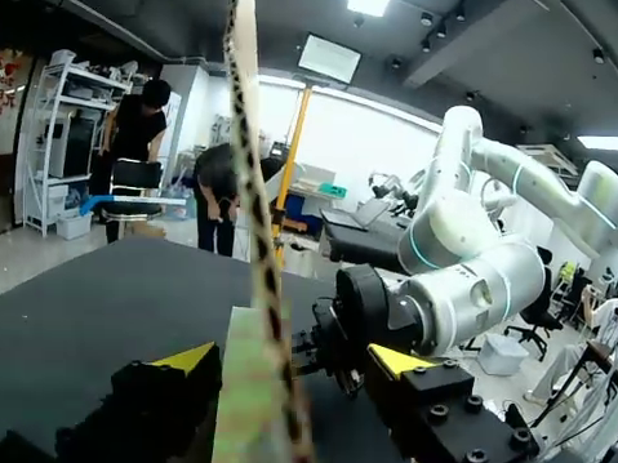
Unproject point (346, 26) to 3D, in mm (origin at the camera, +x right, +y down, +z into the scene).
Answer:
(572, -2932, 3054)

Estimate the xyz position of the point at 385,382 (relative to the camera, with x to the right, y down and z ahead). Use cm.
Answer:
(3.0, 5.7, 9.0)

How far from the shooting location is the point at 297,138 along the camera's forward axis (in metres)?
1.273

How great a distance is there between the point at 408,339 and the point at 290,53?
4.922m

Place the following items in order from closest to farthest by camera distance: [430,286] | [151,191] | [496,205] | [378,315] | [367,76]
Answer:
1. [378,315]
2. [430,286]
3. [496,205]
4. [151,191]
5. [367,76]

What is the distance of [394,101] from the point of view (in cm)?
417.0

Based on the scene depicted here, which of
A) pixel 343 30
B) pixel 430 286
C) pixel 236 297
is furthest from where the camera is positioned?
pixel 343 30

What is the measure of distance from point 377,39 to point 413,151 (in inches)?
85.68

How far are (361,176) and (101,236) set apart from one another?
13.530ft

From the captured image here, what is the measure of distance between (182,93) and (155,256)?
4627mm

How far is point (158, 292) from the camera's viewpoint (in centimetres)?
44.5

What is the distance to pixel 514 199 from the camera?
44.58 inches

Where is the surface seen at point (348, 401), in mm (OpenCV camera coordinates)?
(57, 226, 311)

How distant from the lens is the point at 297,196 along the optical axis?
461.1 cm

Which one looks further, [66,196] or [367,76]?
[367,76]

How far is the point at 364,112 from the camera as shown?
457.1 cm

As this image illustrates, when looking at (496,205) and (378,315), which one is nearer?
(378,315)

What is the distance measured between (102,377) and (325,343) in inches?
10.69

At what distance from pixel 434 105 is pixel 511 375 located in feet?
14.132

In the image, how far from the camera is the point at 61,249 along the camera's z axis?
1.747 meters

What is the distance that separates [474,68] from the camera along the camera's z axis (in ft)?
9.723

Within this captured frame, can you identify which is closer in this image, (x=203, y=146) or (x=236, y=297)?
(x=236, y=297)

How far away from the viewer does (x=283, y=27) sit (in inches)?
134.21
